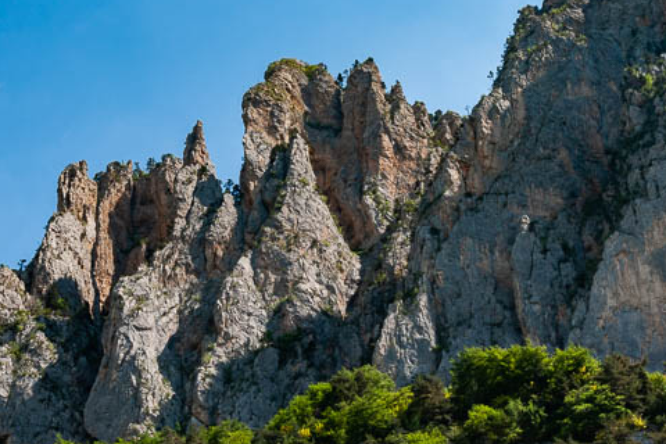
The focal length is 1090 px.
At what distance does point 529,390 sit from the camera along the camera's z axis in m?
66.3

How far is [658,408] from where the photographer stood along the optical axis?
61.9 m

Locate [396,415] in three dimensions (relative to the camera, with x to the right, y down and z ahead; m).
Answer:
(3.83, 11.80, 66.74)

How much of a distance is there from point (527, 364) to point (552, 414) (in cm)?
624

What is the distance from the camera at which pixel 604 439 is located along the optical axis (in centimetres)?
5361

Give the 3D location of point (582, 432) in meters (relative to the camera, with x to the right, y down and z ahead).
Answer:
(13.37, 11.29, 59.11)

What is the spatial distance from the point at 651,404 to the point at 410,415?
46.2ft

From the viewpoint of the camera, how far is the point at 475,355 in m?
71.5

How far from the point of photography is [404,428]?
65.4 metres

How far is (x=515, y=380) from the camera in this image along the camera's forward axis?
6736cm

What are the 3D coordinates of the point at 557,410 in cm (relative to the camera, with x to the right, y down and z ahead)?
(1269, 1066, 6232)

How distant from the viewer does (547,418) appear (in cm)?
6178

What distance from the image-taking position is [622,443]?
54025 mm

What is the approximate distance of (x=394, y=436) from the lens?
204 ft
